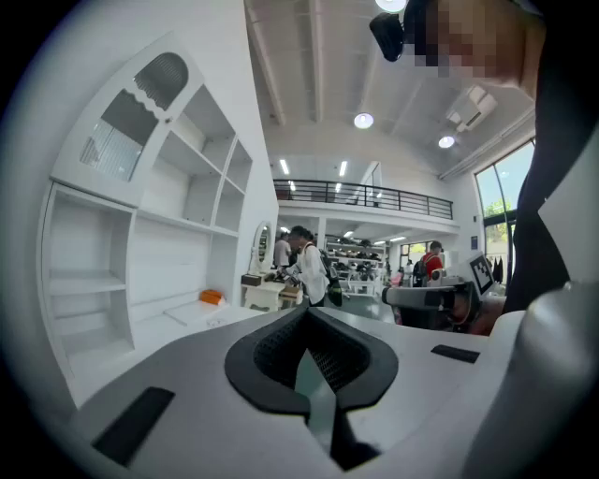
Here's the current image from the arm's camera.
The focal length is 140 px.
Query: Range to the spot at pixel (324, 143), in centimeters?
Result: Roughly 441.5 centimeters from the viewpoint.
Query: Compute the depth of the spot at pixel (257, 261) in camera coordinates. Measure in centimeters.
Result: Somewhere near 181.2 centimeters.
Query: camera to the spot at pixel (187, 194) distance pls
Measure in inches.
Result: Estimated at 27.9 inches.
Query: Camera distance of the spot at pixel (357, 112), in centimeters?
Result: 343.3 centimeters or so.
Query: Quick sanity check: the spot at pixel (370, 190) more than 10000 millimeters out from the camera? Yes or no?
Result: No.
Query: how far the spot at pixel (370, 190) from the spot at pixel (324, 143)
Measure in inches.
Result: About 91.1 inches apart.
